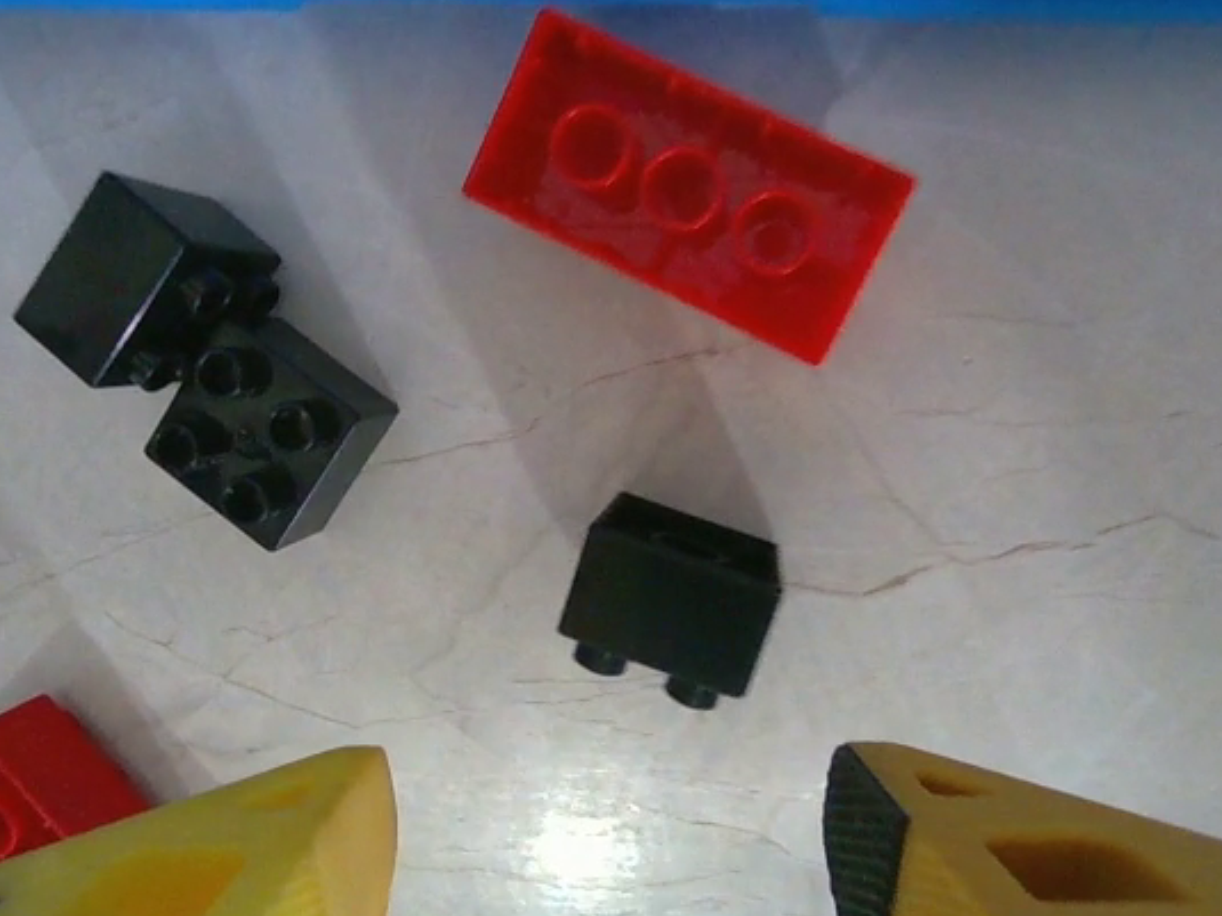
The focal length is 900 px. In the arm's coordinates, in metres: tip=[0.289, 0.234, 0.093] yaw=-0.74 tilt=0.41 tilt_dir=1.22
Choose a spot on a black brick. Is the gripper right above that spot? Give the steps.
Black brick: pixel (668, 595)
Where the gripper would land: (660, 655)
Gap right in the image: about 0.002 m
Gap up in the image: about 0.010 m
Image right, in the arm's axes = (cos(yaw), sin(yaw)) = (cos(-0.74), sin(-0.74)) = (0.738, -0.674)
Image up, in the arm's axes = (-sin(yaw), cos(yaw)) = (0.674, 0.738)
Move = gap right * image right + gap up * image up = 0.002 * (0.738, -0.674) + 0.010 * (0.674, 0.738) = (0.008, 0.006) m
New position = tip + move = (0.289, 0.234) + (0.008, 0.006) = (0.297, 0.240) m
Distance to move = sqrt(0.008^2 + 0.006^2) = 0.010 m
Lined up (within 0.02 m)? 0.010 < 0.02, so yes
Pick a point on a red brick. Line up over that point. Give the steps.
Red brick: pixel (688, 183)
Where the gripper would land: (660, 655)
Gap right in the image: about 0.004 m
Gap up in the image: about 0.074 m
Image right, in the arm's axes = (cos(yaw), sin(yaw)) = (cos(-0.74), sin(-0.74)) = (0.738, -0.674)
Image up, in the arm's axes = (-sin(yaw), cos(yaw)) = (0.674, 0.738)
Move = gap right * image right + gap up * image up = 0.004 * (0.738, -0.674) + 0.074 * (0.674, 0.738) = (0.053, 0.052) m
New position = tip + move = (0.289, 0.234) + (0.053, 0.052) = (0.342, 0.286) m
Distance to move = sqrt(0.053^2 + 0.052^2) = 0.074 m
Lined up before moving (within 0.02 m)? 0.074 >= 0.02, so no
